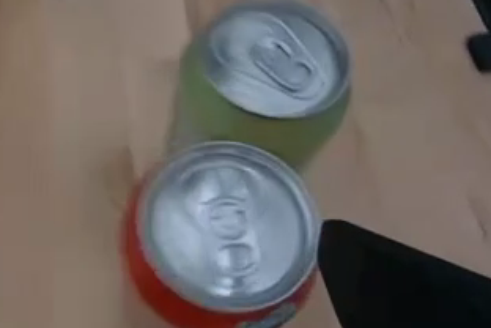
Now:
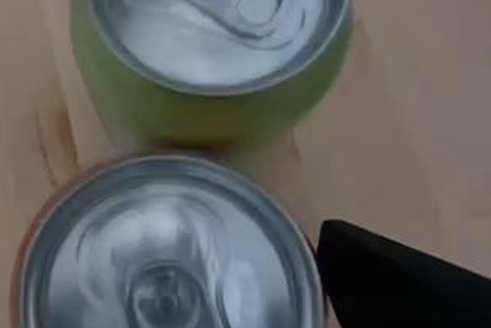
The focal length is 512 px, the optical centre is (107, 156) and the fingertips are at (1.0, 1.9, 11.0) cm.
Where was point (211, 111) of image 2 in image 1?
[262, 130]
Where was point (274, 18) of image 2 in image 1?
[305, 82]
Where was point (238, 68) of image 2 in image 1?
[282, 106]
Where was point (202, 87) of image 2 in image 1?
[260, 112]
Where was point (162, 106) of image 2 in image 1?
[233, 119]
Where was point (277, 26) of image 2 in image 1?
[307, 86]
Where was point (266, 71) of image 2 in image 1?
[298, 110]
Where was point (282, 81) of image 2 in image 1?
[307, 115]
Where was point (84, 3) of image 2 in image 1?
[192, 59]
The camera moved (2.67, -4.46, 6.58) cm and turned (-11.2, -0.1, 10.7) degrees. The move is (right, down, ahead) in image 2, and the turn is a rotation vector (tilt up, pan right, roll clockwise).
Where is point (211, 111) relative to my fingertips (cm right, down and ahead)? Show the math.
Match in image 1: (262, 130)
Lens distortion: small
With the camera's turn undone = (262, 130) rotated by (11.2, 0.1, -10.7) degrees = (251, -2)
Shift in y = -2 − 111 = -113 px
Pixels from centre = -2 − 156 = -158 px
Depth = (focal length × move down − pixels from centre × move ahead) ÷ shift = (512 × (-4.46) − (-158) × 6.58) ÷ (-113) = (-2283.52 − (-1039.64)) ÷ (-113) = -1243.88 ÷ (-113) = 11.0 cm
Right of the camera = (x − centre x) × depth ÷ focal length = (211 − 107) × 11.0 ÷ 512 = 2.2 cm
Down from the camera = (y − centre y) × depth ÷ focal length = (111 − 156) × 11.0 ÷ 512 = -1.0 cm
From the fingertips = (right, down, depth) − fingertips = (2.2, -1.0, 11.0) − (1.0, 1.9, 11.0) = (1.2, -2.9, 0.0) cm
Would the fingertips close on that exact spot? no
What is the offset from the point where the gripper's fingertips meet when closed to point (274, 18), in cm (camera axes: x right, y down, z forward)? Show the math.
Match in image 1: (305, 82)
Lens distortion: small
With the camera's turn undone = (305, 82) rotated by (11.2, 0.1, -10.7) degrees = (289, -63)
Shift in y = -63 − 18 = -81 px
Pixels from centre = -63 − 156 = -219 px
Depth = (focal length × move down − pixels from centre × move ahead) ÷ shift = (512 × (-4.46) − (-219) × 6.58) ÷ (-81) = (-2283.52 − (-1441.02)) ÷ (-81) = -842.5 ÷ (-81) = 10.4 cm
Right of the camera = (x − centre x) × depth ÷ focal length = (274 − 107) × 10.4 ÷ 512 = 3.4 cm
Down from the camera = (y − centre y) × depth ÷ focal length = (18 − 156) × 10.4 ÷ 512 = -2.8 cm
From the fingertips = (right, down, depth) − fingertips = (3.4, -2.8, 10.4) − (1.0, 1.9, 11.0) = (2.4, -4.7, -0.6) cm
Would the fingertips close on that exact spot? no
